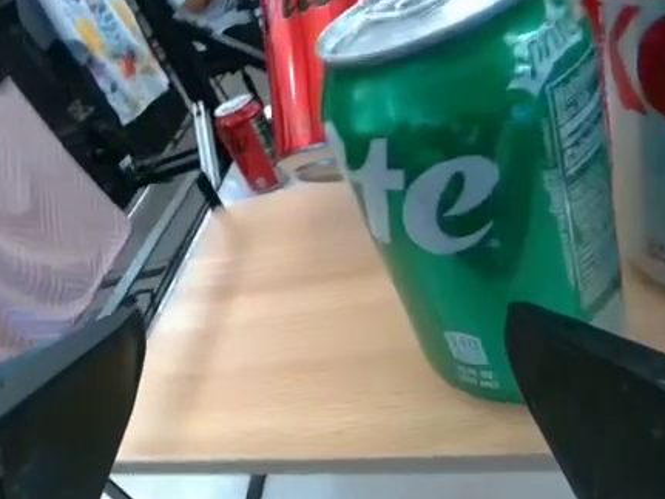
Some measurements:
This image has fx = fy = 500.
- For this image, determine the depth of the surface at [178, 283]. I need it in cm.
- 30.1 centimetres.
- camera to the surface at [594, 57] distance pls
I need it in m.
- 0.115 metres.
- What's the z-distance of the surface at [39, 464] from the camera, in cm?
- 6.3 centimetres.
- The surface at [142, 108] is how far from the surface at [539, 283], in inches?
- 141.9 inches.
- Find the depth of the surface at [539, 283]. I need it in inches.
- 5.4 inches.
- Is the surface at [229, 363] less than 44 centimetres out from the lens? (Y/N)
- Y.
